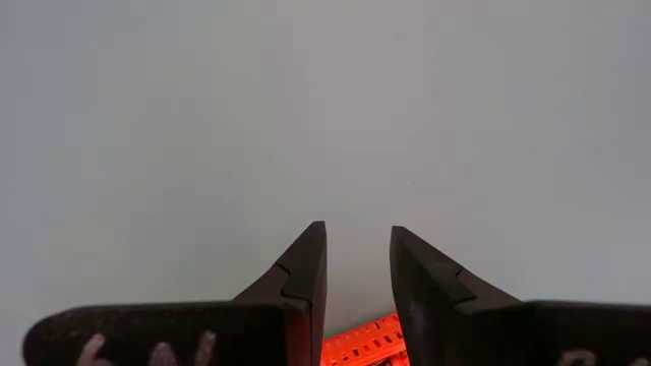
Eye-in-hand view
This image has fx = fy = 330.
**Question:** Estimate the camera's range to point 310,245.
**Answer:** 8.4 centimeters

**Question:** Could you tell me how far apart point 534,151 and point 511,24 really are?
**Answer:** 9.8 centimeters

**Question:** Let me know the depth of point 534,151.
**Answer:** 25.3 centimeters

